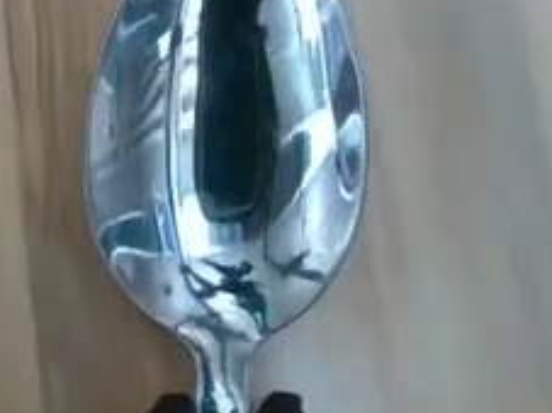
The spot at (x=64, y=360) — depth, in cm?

About 11.3 cm

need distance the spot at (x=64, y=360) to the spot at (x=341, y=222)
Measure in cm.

About 4.6 cm

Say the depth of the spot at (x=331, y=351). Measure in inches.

About 4.8 in

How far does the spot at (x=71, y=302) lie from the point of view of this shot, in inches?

About 4.6 in

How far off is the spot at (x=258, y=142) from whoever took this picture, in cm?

About 10.0 cm

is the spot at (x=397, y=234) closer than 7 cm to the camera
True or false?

False

